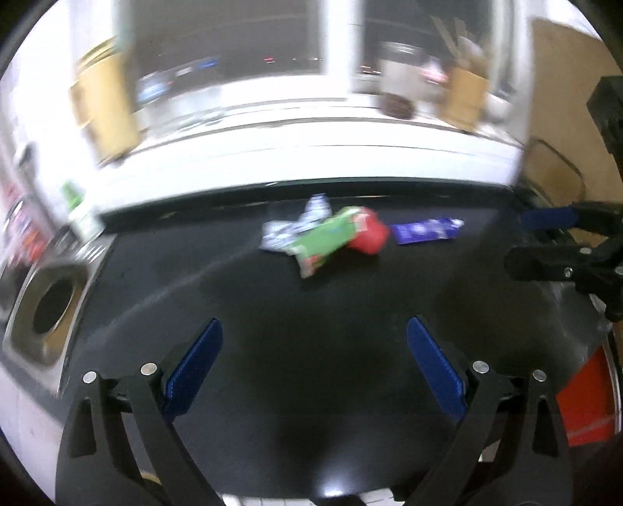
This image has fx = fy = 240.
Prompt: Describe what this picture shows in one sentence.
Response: Black robotic grippers with blue pads reach over a dark counter where a few shiny, colourful wrappers or packets lie near a window, with a metal sink at the left.

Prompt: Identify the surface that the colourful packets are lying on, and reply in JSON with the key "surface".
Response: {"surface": "dark countertop"}

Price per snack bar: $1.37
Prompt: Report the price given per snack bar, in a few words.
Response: $1.37

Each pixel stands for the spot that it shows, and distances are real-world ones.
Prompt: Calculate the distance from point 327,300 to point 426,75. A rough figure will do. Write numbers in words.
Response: forty-nine centimetres

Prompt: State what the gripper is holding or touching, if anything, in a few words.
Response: Nothing; it's empty.

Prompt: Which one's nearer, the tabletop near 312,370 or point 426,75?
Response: the tabletop near 312,370

